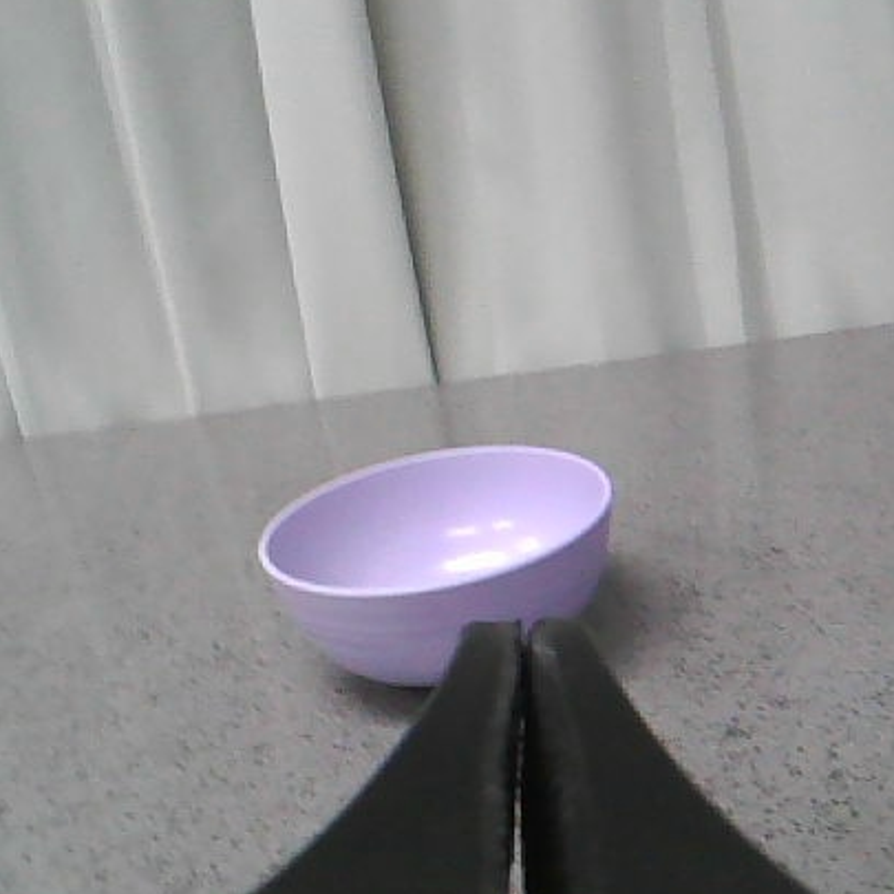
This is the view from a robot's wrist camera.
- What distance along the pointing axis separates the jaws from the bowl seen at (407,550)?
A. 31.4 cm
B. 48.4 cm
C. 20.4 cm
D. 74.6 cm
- A.
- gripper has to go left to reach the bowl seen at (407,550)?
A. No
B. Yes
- B.
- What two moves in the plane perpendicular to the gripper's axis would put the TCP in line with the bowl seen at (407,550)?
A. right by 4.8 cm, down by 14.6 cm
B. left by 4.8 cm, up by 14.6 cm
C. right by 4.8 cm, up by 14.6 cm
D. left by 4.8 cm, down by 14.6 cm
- D.
